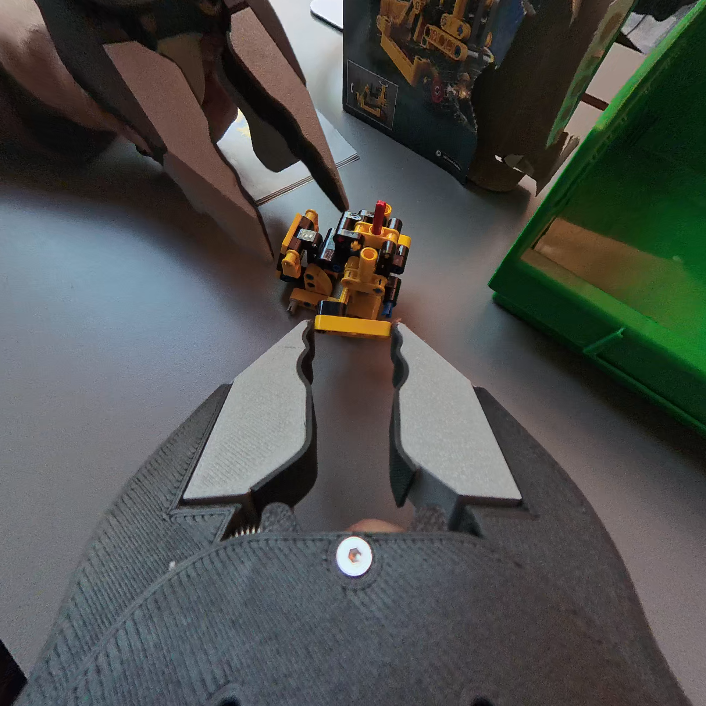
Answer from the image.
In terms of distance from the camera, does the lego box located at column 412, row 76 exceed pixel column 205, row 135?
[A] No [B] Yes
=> [B]
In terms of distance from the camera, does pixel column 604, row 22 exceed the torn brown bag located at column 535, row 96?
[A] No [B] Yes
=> [A]
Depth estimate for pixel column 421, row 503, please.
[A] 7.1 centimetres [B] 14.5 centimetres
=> [A]
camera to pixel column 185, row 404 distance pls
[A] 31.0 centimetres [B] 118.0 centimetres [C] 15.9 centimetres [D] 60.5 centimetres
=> [C]
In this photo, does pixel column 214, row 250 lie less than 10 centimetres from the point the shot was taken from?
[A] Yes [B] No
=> [B]
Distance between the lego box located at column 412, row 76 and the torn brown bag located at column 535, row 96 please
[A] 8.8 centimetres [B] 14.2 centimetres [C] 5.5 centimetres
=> [A]
